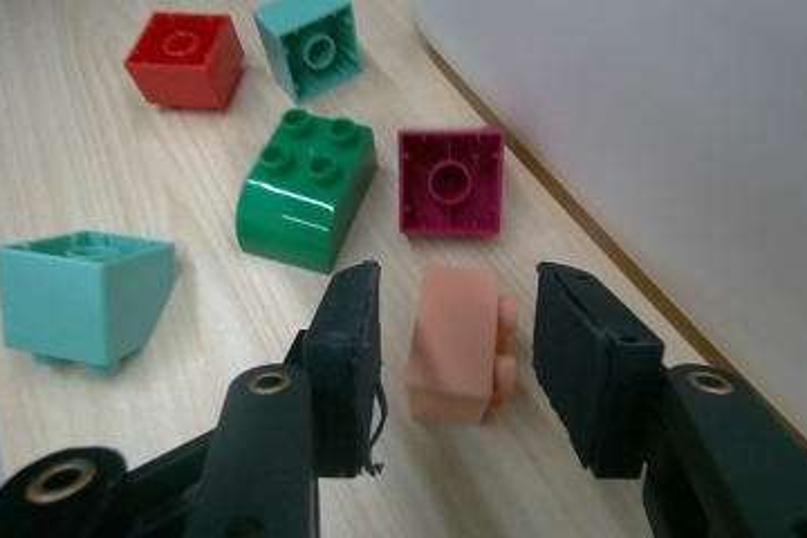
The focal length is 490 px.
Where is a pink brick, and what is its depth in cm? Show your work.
Pixel: (458, 344)
Edges: (457, 422), (473, 270)
Size in pixels = sqrt((473 - 457)**2 + (422 - 270)**2) = 153 px
Actual size ~ 3.8 cm
Depth = focal length * actual size / size in pixels = 490 * 3.8 / 153 = 12.2 cm
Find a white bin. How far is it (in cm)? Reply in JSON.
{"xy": [702, 158], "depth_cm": 10.2}
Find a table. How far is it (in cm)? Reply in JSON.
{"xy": [77, 144], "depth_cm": 18.7}
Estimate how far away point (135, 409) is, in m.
0.137
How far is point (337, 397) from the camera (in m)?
0.070
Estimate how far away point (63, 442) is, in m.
0.133
